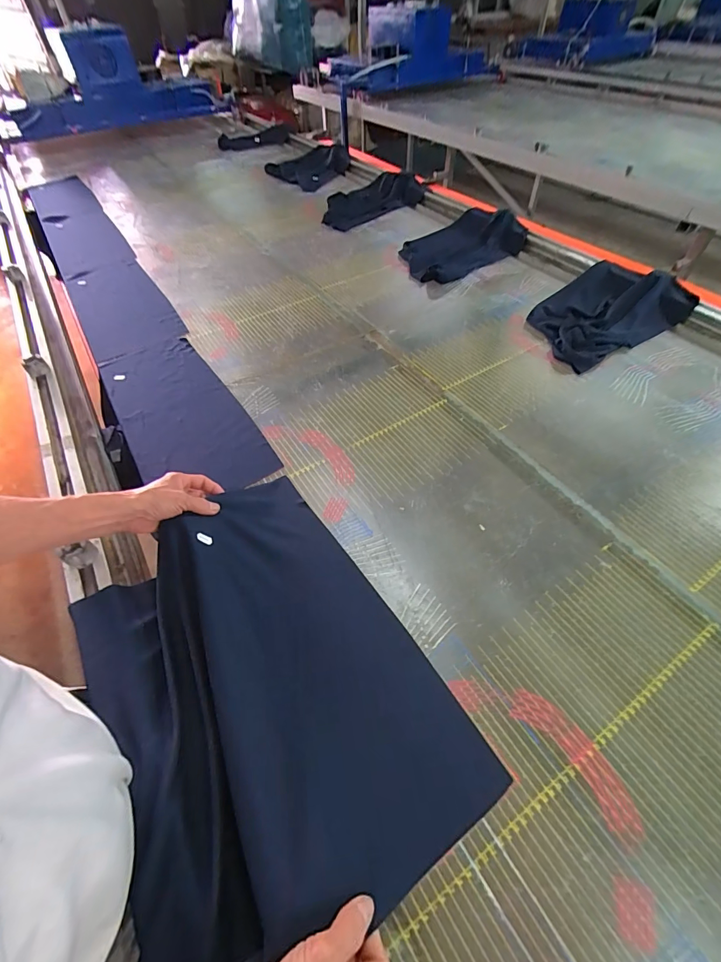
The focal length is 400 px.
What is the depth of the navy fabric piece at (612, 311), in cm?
90.0
